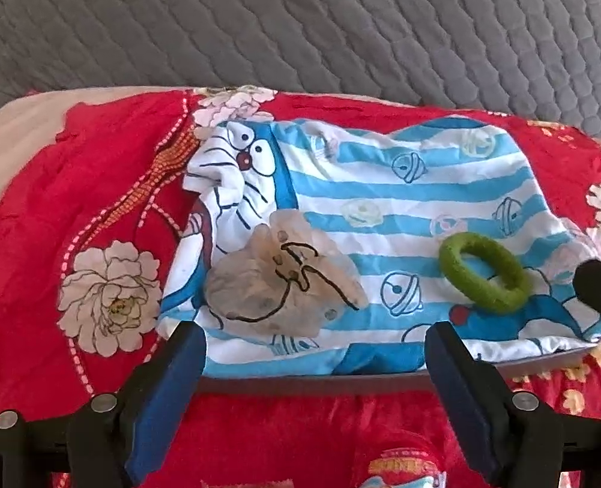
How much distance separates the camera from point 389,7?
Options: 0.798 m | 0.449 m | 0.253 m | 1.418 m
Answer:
0.449 m
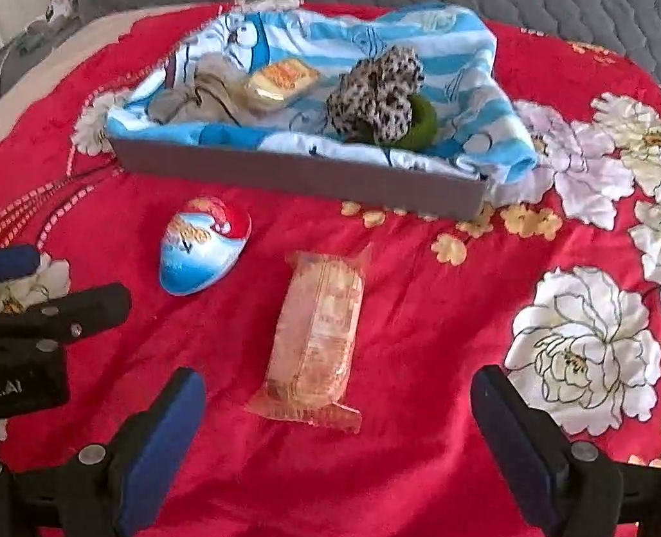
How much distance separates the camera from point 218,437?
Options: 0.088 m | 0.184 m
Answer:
0.184 m
